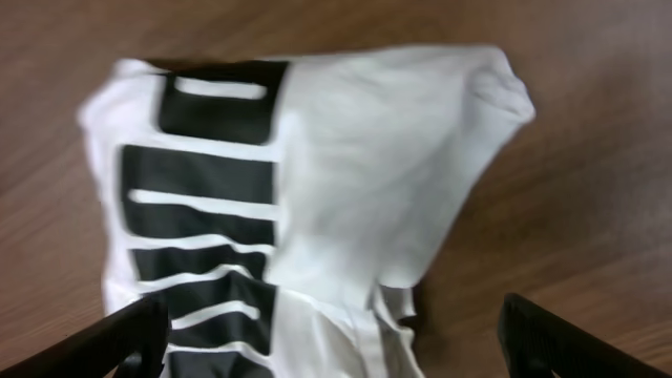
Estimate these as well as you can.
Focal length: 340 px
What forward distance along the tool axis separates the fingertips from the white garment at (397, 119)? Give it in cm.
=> 10.5 cm
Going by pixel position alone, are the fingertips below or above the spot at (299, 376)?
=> Above
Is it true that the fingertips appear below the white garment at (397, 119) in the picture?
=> Yes
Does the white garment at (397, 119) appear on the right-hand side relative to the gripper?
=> Yes
